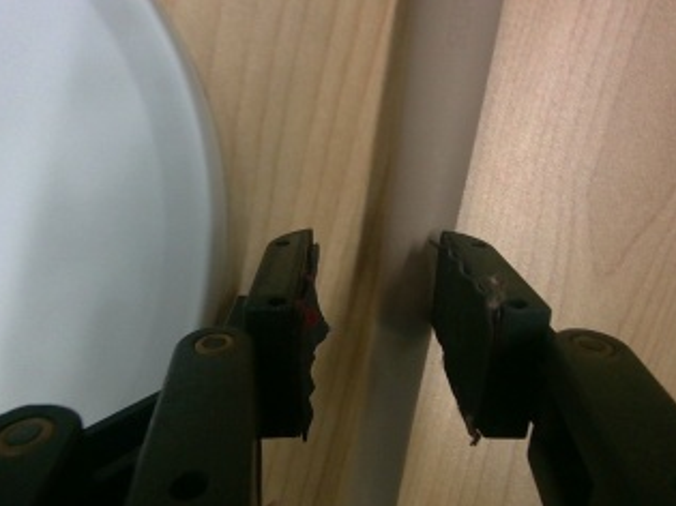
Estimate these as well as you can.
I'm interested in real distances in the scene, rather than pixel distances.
the spot at (37, 286) distance from the spot at (541, 202) = 5.4 inches.
the spot at (541, 202) camera distance = 4.9 inches.
the spot at (37, 286) depth from viewpoint = 4.8 inches.
farther from viewpoint the spot at (509, 41) vs the spot at (569, 434) = The spot at (509, 41).
sensor-to-spot at (488, 18) distance = 4.8 inches.
the spot at (580, 155) distance to camera = 4.9 inches.
the spot at (601, 213) z-depth = 4.9 inches.
